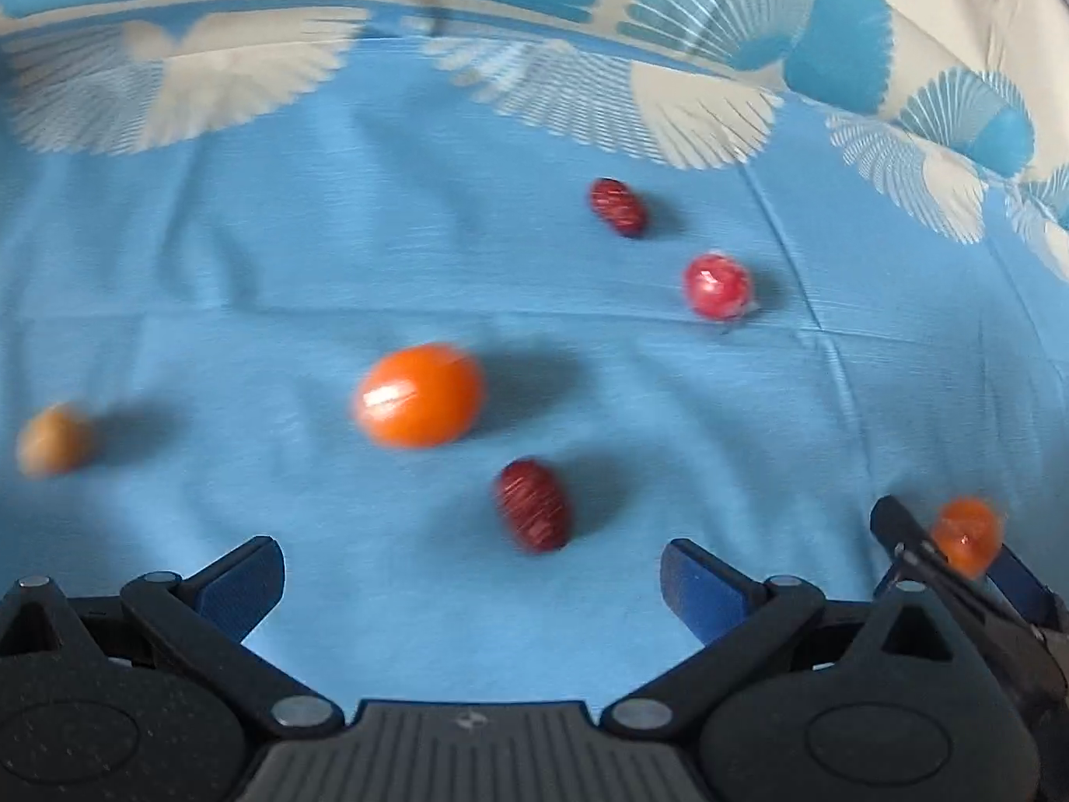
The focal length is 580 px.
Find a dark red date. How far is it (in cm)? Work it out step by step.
Location: (532, 504)
Edges: (515, 460), (554, 550)
Apparent size = √((554 − 515)² + (550 − 460)²) = 98 px
Actual size ≈ 3.2 cm
Distance from the camera = focal length × actual size ÷ apparent size = 580 × 3.2 ÷ 98 = 18.9 cm
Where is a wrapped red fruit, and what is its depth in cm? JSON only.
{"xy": [717, 283], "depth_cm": 22.7}
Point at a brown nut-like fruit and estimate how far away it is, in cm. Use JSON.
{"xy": [54, 439], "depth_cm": 17.1}
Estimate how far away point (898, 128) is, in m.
0.38
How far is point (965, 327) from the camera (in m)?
0.29
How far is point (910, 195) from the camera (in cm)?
34.5
